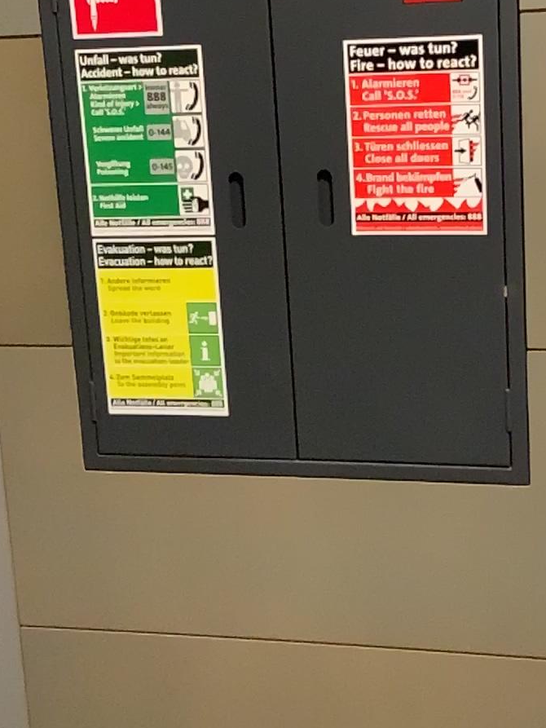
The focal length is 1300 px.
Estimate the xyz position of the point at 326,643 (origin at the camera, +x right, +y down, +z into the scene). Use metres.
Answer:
(0.09, 0.46, 2.19)

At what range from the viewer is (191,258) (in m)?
2.07

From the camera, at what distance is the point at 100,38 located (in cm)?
201

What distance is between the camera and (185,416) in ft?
7.08

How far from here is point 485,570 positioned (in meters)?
2.07

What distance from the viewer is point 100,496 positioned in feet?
7.33

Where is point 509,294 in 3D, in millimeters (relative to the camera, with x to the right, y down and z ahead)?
(351, -102, 1909)

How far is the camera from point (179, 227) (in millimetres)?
2061

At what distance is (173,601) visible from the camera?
2.25 metres

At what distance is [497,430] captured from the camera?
2.01 m

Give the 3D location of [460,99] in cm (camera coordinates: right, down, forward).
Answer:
(28, -39, 188)

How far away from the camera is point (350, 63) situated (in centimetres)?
191
